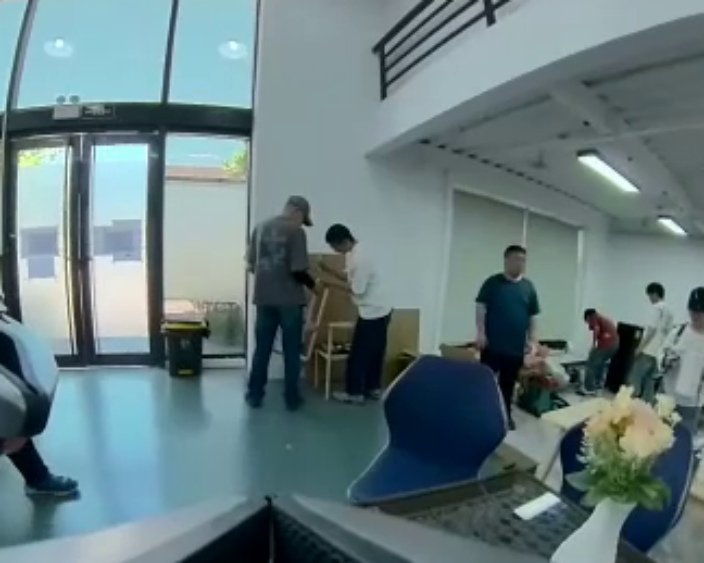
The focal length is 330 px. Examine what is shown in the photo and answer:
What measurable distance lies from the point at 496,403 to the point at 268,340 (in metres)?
1.81

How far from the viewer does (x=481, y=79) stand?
2176 millimetres

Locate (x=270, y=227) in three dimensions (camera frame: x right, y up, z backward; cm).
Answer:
(-58.9, 41.3, -240.4)

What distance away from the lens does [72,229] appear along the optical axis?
260.4cm

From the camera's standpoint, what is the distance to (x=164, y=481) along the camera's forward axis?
1.44 meters

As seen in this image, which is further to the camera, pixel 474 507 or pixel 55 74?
pixel 55 74

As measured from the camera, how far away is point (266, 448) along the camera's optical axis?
194.0 centimetres

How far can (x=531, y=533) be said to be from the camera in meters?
0.55

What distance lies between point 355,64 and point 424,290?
8.904 feet

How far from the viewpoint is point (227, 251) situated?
3.34 m

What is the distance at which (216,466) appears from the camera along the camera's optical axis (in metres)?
1.67

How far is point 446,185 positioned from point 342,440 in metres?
3.26

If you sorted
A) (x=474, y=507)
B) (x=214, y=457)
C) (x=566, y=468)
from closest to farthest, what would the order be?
(x=474, y=507), (x=566, y=468), (x=214, y=457)

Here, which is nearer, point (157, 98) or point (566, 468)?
point (566, 468)

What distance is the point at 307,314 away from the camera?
9.741 feet

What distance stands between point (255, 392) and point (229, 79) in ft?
10.62

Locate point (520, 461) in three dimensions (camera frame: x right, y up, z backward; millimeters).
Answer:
(1442, -1395, -2387)

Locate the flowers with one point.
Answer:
(626,435)
